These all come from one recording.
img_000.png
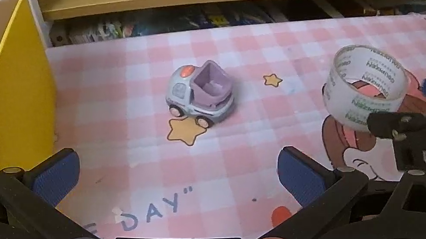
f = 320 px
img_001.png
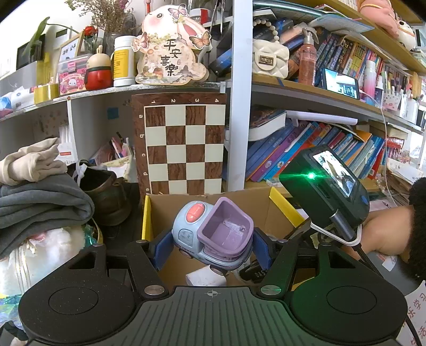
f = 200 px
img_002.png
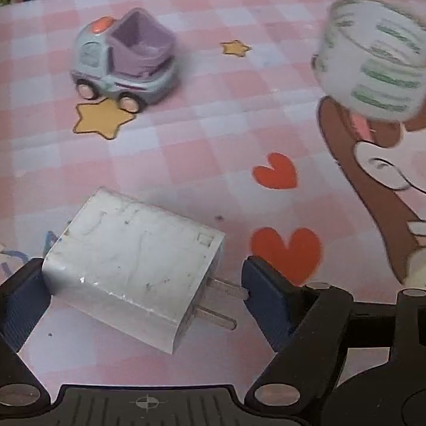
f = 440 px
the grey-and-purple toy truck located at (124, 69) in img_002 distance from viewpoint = 24.0 cm.
